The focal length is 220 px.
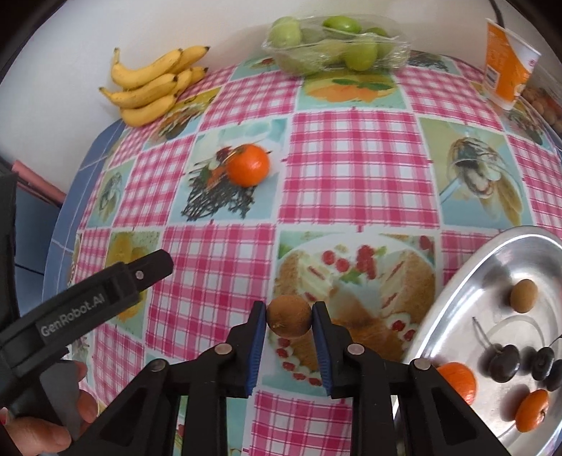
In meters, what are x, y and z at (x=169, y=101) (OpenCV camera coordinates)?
(-0.189, -0.221, 0.298)

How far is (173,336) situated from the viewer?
15.9 cm

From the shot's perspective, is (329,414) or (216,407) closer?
(216,407)

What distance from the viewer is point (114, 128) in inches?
16.95

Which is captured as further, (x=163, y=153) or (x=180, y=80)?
(x=180, y=80)

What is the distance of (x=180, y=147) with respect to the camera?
0.251 metres

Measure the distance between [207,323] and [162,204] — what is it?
0.143m

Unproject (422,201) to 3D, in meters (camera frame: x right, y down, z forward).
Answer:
(0.105, -0.022, 0.141)

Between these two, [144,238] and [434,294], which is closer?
[434,294]

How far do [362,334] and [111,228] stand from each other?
0.322m

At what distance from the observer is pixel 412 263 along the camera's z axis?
0.419 feet

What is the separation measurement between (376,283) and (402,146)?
120 millimetres

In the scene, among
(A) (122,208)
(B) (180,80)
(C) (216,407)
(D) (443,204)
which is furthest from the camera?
(B) (180,80)

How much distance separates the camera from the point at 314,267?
0.147 m

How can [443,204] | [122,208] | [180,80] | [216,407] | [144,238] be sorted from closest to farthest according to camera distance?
1. [216,407]
2. [443,204]
3. [144,238]
4. [122,208]
5. [180,80]

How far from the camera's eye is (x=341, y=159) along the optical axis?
0.568ft

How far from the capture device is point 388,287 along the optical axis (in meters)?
0.128

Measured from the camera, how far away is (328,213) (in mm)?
159

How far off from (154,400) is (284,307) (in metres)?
0.079

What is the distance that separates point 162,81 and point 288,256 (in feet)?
1.126

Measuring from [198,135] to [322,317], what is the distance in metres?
0.249

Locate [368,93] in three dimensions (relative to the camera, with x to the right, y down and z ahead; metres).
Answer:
(0.091, -0.147, 0.194)

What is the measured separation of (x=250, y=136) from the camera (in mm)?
215
